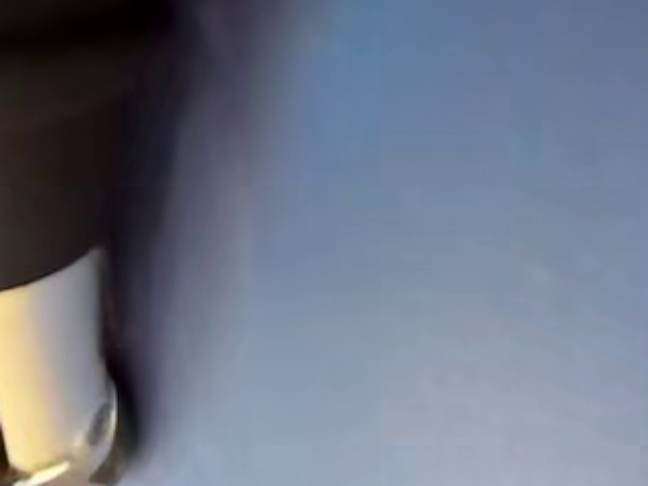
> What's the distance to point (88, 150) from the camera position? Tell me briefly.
Seen from the camera, point (88, 150) lies at a depth of 90mm.
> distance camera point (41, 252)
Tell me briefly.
Point (41, 252) has a depth from the camera of 95mm.
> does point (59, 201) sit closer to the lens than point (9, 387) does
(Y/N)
Y
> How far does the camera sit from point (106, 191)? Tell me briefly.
Point (106, 191) is at a depth of 100mm.
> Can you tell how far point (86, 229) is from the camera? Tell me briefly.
The range from the camera to point (86, 229) is 100mm.
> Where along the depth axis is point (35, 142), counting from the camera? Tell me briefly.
The estimated depth of point (35, 142) from the camera is 85mm.
